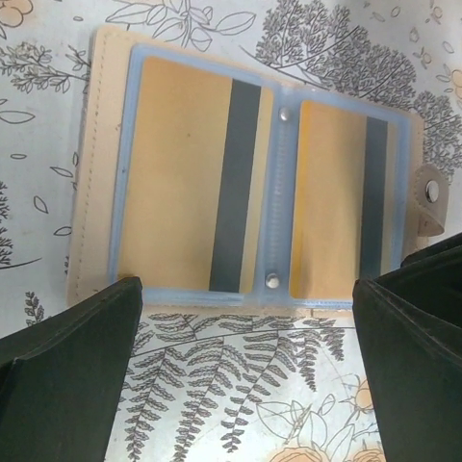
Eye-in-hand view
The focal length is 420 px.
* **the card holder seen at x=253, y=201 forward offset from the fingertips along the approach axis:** 4.3 centimetres
